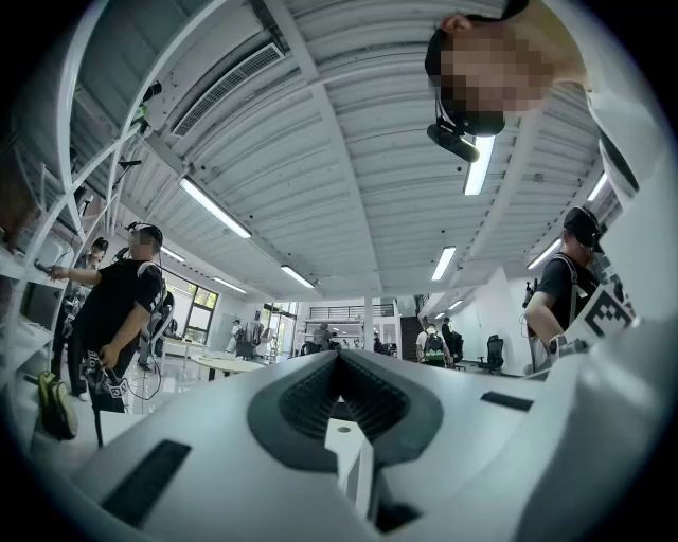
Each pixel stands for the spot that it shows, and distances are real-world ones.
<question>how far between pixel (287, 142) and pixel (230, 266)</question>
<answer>Straight line: 11.7 ft.</answer>
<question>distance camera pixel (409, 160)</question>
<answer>Depth: 4.9 ft.</answer>
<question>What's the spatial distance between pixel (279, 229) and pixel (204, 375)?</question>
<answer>I'd say 11.5 ft.</answer>
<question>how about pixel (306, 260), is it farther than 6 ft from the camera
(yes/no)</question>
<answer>Yes</answer>
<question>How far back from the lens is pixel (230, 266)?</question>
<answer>Looks like 12.3 ft.</answer>
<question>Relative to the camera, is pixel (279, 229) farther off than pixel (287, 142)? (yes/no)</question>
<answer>Yes</answer>
